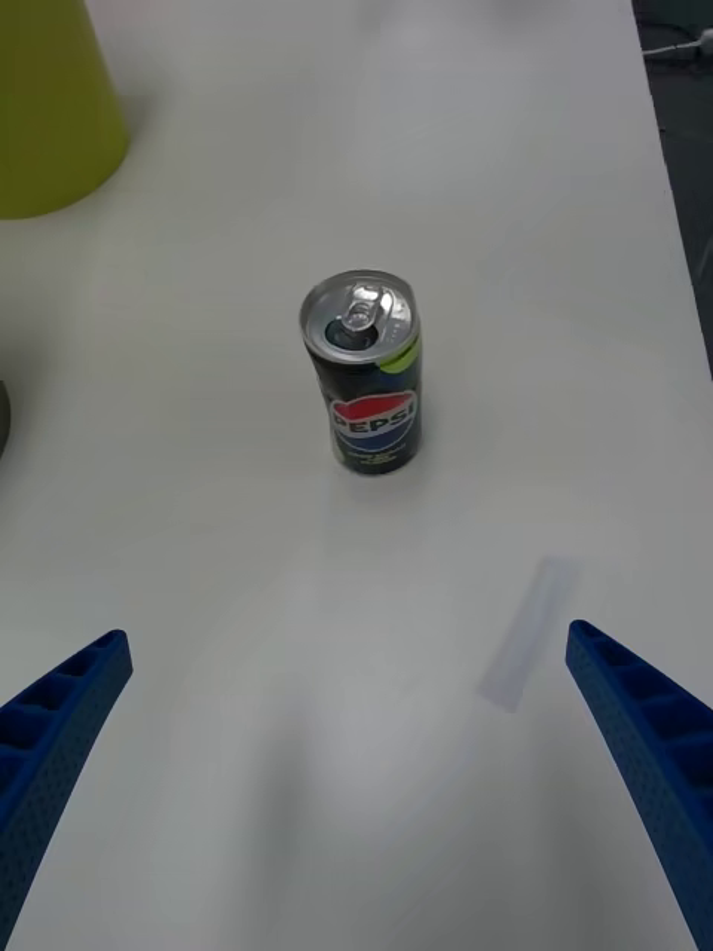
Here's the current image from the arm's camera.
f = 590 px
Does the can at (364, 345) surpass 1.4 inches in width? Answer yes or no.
yes
